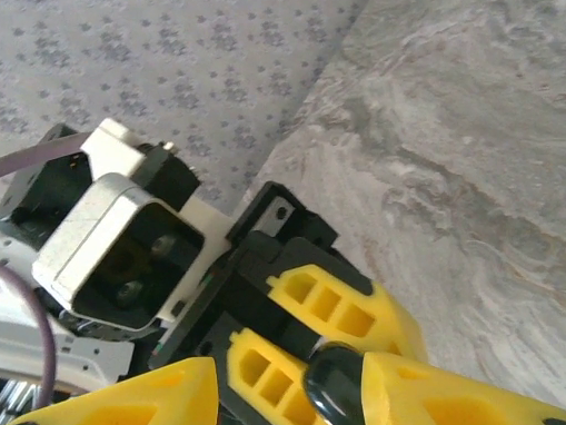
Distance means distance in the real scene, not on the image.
Between point (x=136, y=354) and point (x=514, y=144), the distance is 453 mm.
Between point (x=446, y=67) and point (x=557, y=138), the one more in the foreground is point (x=557, y=138).
The picture puts point (x=256, y=119) at a depth of 775 mm.
The distance between the lens and point (x=514, y=144) is 410 mm.
In this image, the depth of point (x=318, y=149) is roughly 651 mm.
The direct distance between point (x=485, y=197) and point (x=557, y=138) works out to 79 mm.
Point (x=136, y=354) has a depth from the camera of 488 mm.
